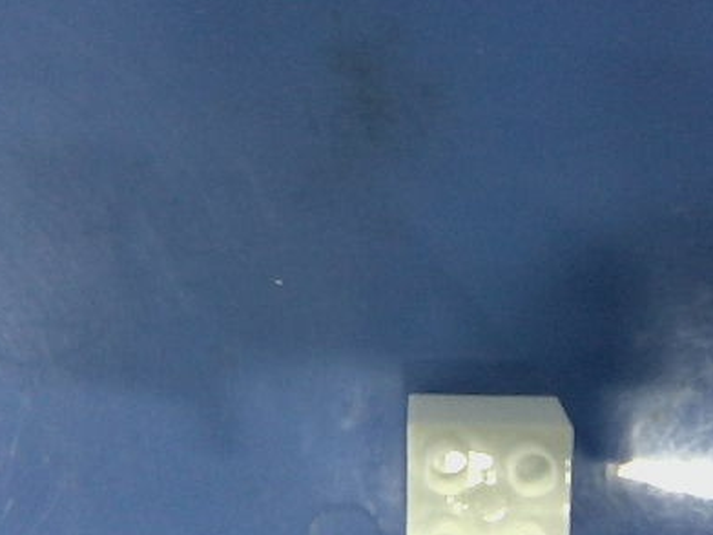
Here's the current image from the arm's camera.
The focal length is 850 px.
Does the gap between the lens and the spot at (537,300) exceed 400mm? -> no
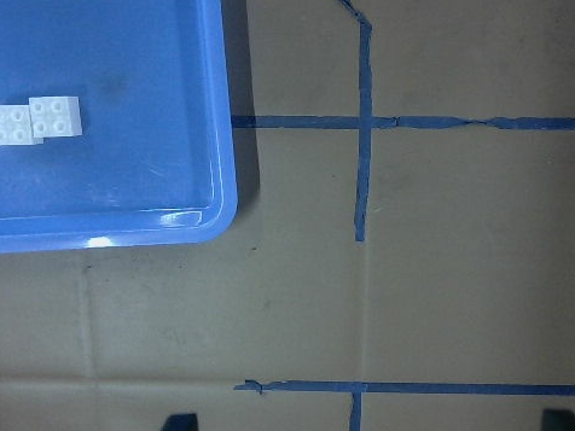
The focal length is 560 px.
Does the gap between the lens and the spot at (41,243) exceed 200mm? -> yes
